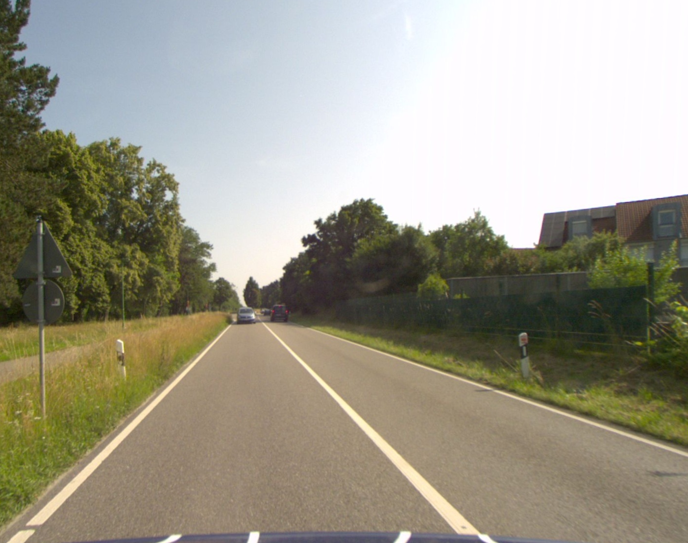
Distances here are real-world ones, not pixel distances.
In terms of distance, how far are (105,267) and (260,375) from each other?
3440cm

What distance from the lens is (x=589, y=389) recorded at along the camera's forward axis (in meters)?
9.15

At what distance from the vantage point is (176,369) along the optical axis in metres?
11.0

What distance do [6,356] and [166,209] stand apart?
35242mm

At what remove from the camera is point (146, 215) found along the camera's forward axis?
41510 millimetres

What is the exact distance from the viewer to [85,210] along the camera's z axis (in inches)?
1494

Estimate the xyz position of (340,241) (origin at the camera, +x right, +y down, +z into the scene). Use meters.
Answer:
(-1.03, -3.46, 54.79)

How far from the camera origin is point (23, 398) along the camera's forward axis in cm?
535

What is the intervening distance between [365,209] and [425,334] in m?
36.8

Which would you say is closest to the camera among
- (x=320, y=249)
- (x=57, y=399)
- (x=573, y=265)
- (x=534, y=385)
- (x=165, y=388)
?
(x=57, y=399)

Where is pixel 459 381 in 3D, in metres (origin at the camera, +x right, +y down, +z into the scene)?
(2.46, 2.50, 10.60)

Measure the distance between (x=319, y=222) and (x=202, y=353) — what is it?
40.6 meters

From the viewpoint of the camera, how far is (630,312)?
10.3 metres

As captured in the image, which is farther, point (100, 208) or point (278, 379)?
point (100, 208)

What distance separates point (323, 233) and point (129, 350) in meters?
47.1

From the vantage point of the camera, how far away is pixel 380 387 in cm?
933

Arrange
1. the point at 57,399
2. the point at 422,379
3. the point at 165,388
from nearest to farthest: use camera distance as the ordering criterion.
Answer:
the point at 57,399 → the point at 165,388 → the point at 422,379

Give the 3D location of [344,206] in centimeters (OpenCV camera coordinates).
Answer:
(-55, -760, 5530)

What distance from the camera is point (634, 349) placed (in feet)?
32.8

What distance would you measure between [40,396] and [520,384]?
324 inches

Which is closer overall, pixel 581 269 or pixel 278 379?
pixel 278 379

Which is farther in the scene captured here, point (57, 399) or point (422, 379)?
point (422, 379)

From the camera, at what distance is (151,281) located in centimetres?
4342
